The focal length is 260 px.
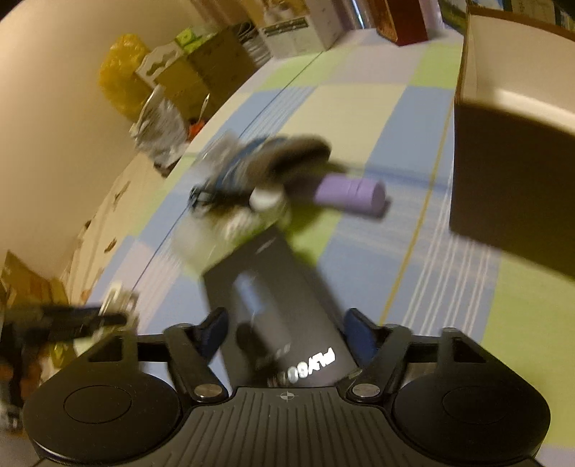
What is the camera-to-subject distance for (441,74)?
27.4cm

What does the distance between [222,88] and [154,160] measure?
441mm

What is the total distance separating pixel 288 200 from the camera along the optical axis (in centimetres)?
25.3

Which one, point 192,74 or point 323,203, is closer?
point 323,203

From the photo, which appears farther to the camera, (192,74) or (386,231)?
(192,74)

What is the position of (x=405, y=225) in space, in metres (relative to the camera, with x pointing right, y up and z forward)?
(0.098, 0.019, 0.206)

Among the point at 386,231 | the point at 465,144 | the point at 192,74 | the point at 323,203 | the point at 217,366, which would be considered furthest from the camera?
the point at 192,74

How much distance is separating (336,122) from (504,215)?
0.791 ft

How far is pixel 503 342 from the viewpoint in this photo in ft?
0.42

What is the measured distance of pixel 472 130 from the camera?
0.09 m

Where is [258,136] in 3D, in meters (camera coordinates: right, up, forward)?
(-0.039, 0.162, 0.362)

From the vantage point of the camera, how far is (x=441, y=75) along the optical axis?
27.2 cm

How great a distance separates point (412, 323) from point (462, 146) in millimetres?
119

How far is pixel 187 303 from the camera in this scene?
26.3 cm

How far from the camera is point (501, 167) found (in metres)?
0.10

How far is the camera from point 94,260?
3.448ft

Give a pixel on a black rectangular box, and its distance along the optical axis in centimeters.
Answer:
(284, 316), 12.8 centimeters

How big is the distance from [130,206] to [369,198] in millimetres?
1217
